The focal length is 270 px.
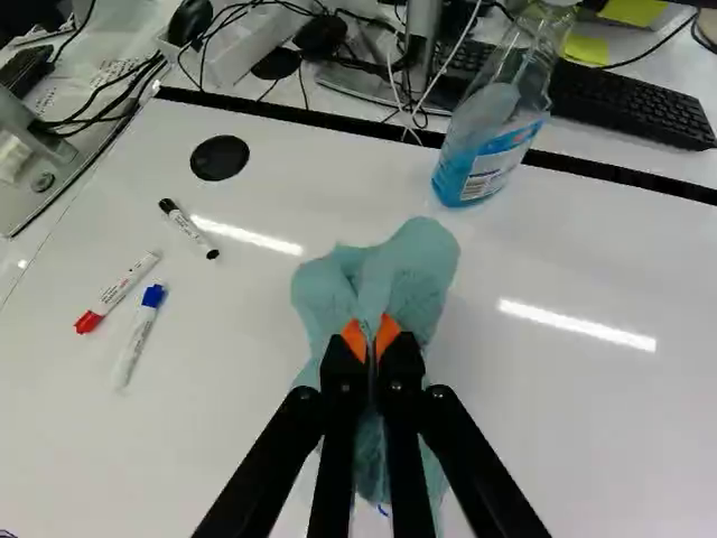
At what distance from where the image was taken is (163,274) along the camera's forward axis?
13.18 inches

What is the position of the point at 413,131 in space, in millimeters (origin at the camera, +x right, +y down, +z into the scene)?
(71, -226, 409)

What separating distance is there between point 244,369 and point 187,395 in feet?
0.201

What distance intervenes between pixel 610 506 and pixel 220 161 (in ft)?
1.991

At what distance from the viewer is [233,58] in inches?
16.61

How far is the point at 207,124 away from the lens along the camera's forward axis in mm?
421

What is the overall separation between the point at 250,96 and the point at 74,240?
1.081 ft

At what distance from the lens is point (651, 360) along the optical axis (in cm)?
28.3

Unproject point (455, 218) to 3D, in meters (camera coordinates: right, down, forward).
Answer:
(0.117, -0.082, 0.356)

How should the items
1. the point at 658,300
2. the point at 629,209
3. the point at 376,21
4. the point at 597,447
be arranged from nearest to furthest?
the point at 597,447
the point at 658,300
the point at 629,209
the point at 376,21

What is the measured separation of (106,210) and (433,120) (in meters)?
0.491

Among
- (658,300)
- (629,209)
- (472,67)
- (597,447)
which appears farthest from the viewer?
(472,67)

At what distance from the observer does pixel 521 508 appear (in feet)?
0.262

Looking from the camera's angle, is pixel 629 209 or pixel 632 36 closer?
pixel 629 209

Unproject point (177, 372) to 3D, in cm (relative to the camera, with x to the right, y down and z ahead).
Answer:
(-20.5, 10.1, 28.6)

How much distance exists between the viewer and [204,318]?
0.313 metres

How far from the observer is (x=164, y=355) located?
0.294m

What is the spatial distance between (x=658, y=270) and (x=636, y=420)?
184 mm

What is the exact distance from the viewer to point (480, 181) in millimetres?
313

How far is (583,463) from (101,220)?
63.9 centimetres

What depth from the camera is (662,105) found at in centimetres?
38.1

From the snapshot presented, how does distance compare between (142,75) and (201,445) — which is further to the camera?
(142,75)
